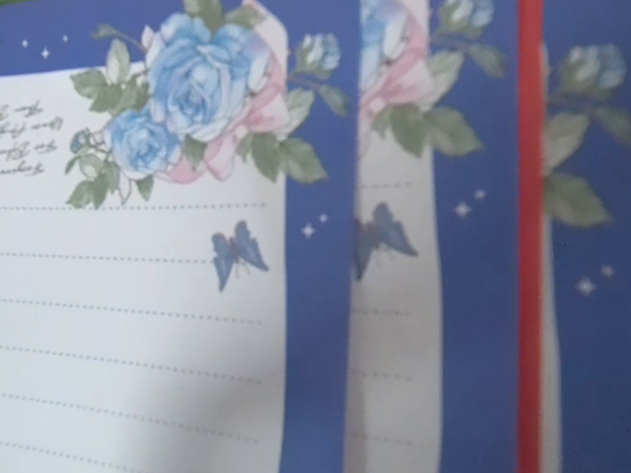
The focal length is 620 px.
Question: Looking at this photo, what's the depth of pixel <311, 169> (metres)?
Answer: 0.102 metres.

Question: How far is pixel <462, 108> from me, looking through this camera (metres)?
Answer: 0.098 metres.

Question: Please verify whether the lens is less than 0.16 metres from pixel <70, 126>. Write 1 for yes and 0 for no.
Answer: 1

